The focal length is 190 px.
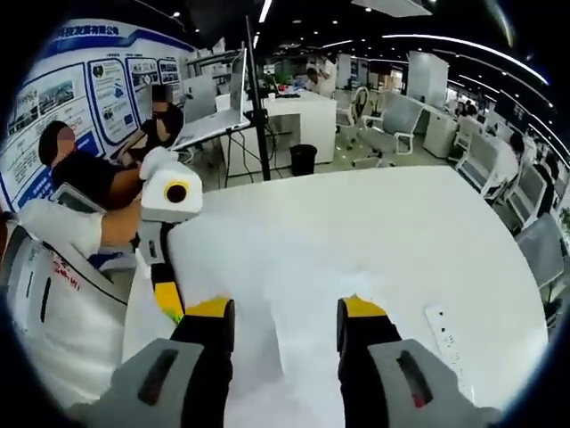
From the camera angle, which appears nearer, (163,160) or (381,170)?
(163,160)

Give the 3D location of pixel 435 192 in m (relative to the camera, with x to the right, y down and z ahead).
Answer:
(0.488, -0.080, 0.465)

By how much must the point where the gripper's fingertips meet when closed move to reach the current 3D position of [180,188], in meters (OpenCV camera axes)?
(-0.120, -0.084, 0.044)

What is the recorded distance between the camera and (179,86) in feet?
9.397

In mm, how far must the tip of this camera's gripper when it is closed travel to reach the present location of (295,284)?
184

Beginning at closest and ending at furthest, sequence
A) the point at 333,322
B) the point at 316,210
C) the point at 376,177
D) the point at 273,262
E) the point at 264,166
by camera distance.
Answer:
the point at 333,322, the point at 273,262, the point at 316,210, the point at 376,177, the point at 264,166

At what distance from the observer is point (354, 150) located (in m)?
2.347

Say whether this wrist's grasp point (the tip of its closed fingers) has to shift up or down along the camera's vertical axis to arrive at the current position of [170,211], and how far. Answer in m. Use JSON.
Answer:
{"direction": "up", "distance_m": 0.061}

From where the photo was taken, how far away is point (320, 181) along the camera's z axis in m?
0.517

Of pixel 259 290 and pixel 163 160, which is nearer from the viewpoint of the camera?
pixel 163 160

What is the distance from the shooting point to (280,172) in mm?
1958

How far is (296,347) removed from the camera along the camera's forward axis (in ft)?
0.735

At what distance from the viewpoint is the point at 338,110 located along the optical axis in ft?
6.472

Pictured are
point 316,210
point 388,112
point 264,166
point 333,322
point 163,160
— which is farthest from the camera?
point 388,112

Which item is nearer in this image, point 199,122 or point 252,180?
point 199,122

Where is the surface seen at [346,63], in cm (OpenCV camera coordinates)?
(184.6, -459.0, 401.1)

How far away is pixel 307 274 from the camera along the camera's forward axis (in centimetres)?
31.5

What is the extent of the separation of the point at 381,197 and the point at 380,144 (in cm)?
147.3

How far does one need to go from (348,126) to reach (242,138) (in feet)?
4.266

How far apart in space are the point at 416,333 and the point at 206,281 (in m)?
0.382

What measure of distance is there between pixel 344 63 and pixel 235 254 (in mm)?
6217

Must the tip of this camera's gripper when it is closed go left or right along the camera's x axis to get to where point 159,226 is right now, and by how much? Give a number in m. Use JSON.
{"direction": "left", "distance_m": 0.156}

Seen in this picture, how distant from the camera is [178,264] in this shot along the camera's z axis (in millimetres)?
336

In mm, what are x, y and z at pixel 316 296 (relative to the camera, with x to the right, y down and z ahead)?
(51, 130, 283)

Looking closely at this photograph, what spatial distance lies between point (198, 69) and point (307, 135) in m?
4.407

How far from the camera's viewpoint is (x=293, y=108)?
158.2 cm

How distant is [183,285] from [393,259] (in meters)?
0.409
